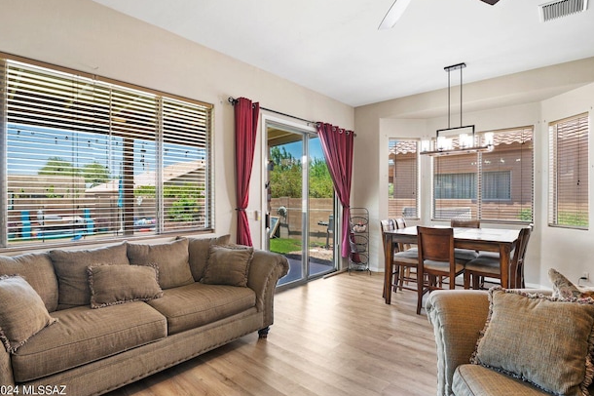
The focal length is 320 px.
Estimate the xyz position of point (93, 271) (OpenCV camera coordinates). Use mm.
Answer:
(-1511, 547, 2349)

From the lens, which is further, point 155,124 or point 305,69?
point 305,69

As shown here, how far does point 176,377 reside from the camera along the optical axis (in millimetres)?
2287

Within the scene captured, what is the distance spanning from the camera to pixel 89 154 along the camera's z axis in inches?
110

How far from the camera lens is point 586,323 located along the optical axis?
1353mm

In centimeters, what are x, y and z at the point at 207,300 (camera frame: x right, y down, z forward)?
(-71, 81, 251)

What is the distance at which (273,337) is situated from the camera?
9.57ft

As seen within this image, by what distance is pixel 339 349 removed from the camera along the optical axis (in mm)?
2688

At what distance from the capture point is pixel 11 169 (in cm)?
240

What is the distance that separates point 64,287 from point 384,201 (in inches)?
185

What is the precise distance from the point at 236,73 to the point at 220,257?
2.28m

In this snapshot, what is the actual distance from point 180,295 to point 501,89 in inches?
191

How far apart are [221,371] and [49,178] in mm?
2066

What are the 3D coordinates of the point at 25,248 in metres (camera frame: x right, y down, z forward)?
(-2.10, 0.39, 2.44)

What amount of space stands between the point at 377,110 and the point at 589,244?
3521 millimetres

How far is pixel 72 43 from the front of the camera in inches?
104

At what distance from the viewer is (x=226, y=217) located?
3770mm

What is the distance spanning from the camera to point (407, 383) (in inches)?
86.9

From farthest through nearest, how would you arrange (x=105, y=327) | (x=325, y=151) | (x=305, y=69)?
(x=325, y=151)
(x=305, y=69)
(x=105, y=327)

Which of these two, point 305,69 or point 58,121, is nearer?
point 58,121

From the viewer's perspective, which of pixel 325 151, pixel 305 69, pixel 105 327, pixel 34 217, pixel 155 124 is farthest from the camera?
pixel 325 151

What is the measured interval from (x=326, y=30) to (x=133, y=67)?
1912 mm
